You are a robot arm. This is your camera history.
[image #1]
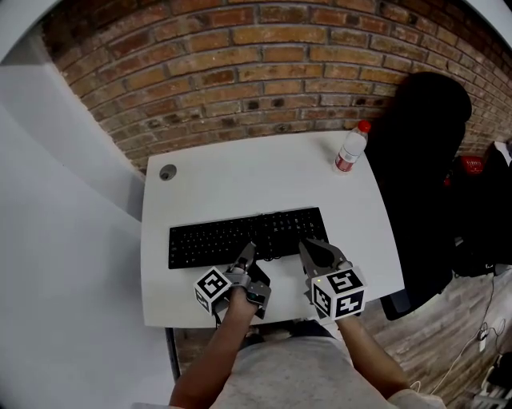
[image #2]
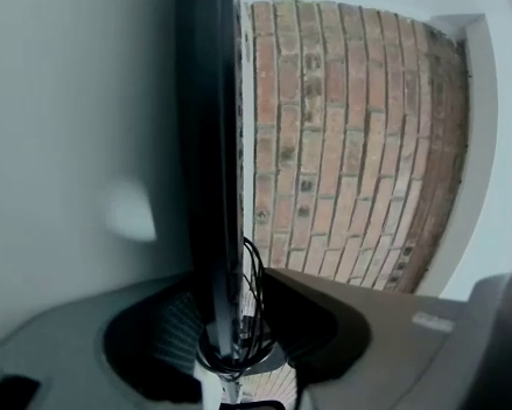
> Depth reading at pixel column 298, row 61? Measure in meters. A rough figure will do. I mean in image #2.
approx. 0.38 m
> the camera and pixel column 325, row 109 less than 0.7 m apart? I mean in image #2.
yes
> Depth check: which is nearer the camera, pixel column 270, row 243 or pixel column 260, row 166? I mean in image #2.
pixel column 260, row 166
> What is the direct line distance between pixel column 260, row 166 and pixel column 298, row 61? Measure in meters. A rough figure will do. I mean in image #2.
approx. 0.31 m
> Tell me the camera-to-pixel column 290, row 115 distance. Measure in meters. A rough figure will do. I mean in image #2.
approx. 0.44 m
